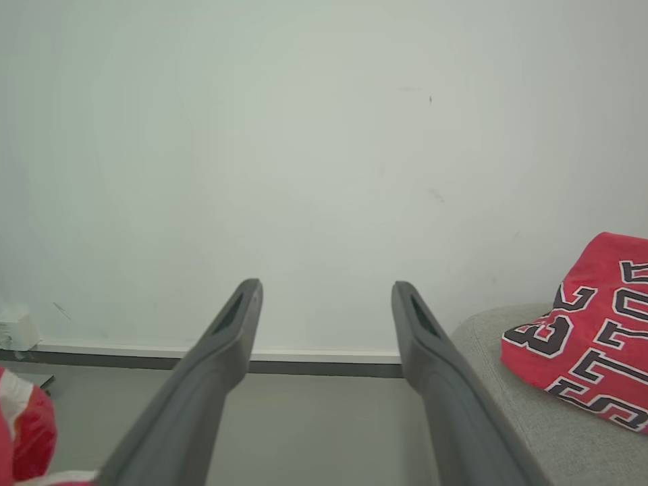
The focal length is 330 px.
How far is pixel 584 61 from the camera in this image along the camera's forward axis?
1.688ft

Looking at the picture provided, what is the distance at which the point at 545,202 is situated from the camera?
591 millimetres

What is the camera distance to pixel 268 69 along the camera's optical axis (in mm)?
583

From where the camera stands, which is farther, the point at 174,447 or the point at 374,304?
the point at 374,304

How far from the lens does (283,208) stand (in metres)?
0.660

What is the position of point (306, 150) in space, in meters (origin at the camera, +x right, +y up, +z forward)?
(-0.032, 0.169, 0.618)

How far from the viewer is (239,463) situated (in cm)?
58.4

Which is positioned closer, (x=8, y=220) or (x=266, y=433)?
(x=266, y=433)

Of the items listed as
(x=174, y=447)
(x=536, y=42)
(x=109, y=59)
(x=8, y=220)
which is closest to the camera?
(x=174, y=447)

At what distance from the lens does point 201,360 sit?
0.076m

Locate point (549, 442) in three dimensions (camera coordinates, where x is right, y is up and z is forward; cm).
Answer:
(18.0, -15.9, 24.3)

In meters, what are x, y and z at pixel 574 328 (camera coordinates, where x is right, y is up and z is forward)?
(0.213, -0.072, 0.267)

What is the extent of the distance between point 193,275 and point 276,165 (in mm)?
315

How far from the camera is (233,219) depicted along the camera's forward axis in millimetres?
682

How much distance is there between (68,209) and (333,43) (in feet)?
2.116

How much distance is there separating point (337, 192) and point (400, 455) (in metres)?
0.506

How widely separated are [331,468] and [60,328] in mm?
781

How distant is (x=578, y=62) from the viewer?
51.6 cm

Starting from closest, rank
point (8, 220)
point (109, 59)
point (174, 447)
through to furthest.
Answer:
point (174, 447) < point (109, 59) < point (8, 220)

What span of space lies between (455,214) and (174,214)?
56.2cm

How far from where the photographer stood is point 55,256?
76.9cm

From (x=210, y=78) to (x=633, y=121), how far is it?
719 mm
